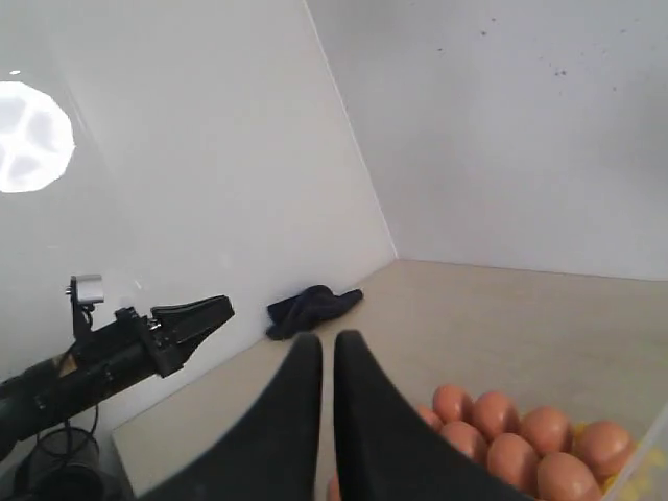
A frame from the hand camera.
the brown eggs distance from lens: 45 cm
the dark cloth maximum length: 19 cm
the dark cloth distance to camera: 103 cm
